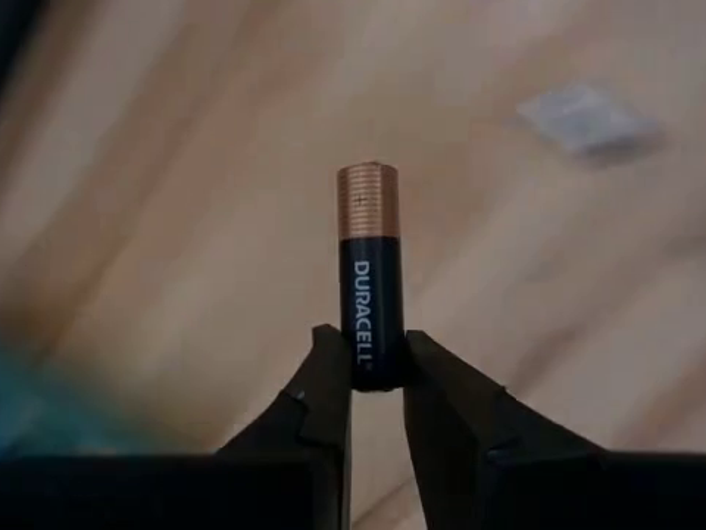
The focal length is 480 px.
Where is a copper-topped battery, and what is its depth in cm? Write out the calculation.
Position in the image: (368, 211)
Opposite edges: (366, 162), (369, 236)
Span in the image = sqrt((369 - 366)**2 + (236 - 162)**2) = 74 px
Actual span ~ 1.6 cm
Depth = focal length * actual span / span in the image = 480 * 1.6 / 74 = 10.4 cm
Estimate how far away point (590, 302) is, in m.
0.200
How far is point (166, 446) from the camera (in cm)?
22.6
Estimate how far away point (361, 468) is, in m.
0.226
